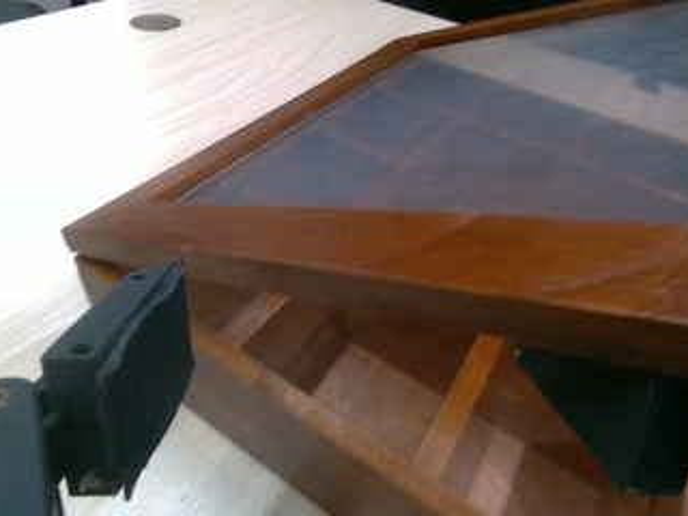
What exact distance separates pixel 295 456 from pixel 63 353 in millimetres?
94

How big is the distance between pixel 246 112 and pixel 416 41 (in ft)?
0.432

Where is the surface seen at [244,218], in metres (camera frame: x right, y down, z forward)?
(-0.028, -0.011, 0.128)

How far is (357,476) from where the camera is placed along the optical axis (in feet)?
0.404

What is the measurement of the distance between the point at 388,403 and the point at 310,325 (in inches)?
1.74

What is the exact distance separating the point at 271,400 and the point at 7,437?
0.233 ft

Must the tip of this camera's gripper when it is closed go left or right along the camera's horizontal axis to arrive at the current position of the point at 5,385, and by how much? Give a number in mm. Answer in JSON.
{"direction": "left", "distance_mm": 49}

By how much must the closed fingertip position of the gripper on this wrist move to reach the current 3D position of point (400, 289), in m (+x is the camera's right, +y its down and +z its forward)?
(0.009, -0.002, -0.032)

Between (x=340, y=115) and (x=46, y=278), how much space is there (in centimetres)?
16.7

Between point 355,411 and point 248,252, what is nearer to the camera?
point 248,252

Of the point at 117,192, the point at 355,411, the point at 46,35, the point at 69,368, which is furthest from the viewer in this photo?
the point at 46,35

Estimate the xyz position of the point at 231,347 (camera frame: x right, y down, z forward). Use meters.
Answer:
(-0.031, 0.025, 0.127)

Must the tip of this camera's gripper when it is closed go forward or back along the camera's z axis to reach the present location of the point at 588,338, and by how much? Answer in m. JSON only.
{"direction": "back", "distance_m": 0.047}

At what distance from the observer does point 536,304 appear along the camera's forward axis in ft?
0.224

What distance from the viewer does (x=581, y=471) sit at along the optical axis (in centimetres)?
17.1

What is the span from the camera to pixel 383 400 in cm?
18.6

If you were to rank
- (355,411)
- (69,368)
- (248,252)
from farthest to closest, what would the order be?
(355,411) → (248,252) → (69,368)

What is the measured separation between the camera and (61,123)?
0.303 m

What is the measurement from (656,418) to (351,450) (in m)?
0.071

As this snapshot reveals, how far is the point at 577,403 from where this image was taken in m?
0.081

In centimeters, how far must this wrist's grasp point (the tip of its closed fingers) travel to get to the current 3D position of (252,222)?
3.1

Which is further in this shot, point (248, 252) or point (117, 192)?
point (117, 192)

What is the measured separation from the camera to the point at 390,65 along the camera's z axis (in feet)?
1.016

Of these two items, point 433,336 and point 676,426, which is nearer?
point 676,426

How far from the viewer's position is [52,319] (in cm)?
19.5

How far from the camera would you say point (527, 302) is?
0.069 metres

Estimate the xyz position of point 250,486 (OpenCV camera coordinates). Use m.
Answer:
(-0.032, 0.079, 0.159)
